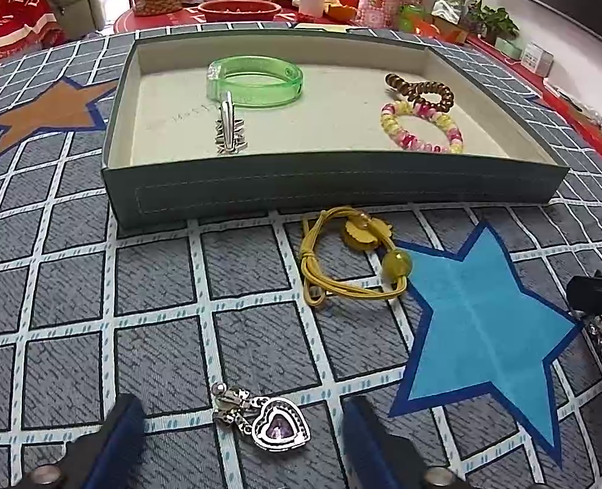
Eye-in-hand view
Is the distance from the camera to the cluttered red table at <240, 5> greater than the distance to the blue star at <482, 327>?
yes
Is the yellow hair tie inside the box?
No
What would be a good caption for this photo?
A gripper reaches toward a small silver trinket on a patterned cloth, near a shallow box of accessories.
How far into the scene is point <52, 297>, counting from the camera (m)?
It's roughly 0.132 metres from the lens.
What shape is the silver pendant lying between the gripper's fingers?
Heart
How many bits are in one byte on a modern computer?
Eight bits
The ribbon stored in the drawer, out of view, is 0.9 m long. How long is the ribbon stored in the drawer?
0.9 m
